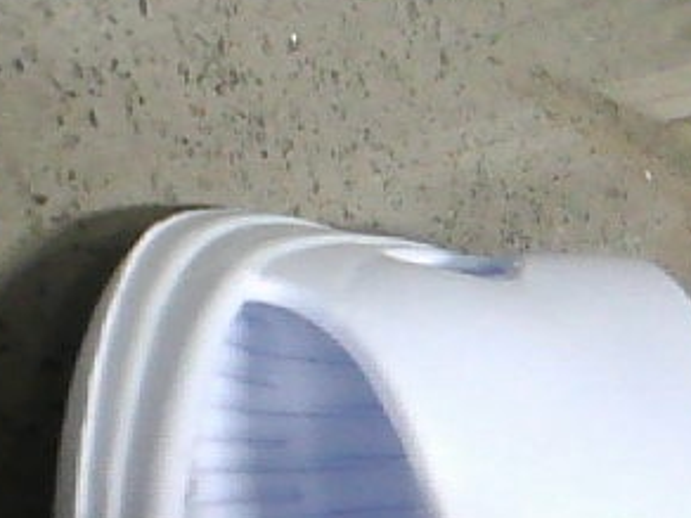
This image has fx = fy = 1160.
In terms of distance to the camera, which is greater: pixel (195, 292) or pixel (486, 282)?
Pixel (486, 282)
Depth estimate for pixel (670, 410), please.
188 millimeters
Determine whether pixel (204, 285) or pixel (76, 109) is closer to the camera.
Pixel (204, 285)
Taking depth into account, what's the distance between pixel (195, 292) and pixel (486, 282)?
56 millimeters
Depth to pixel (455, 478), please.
147 millimeters
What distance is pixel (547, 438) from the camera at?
164 millimeters
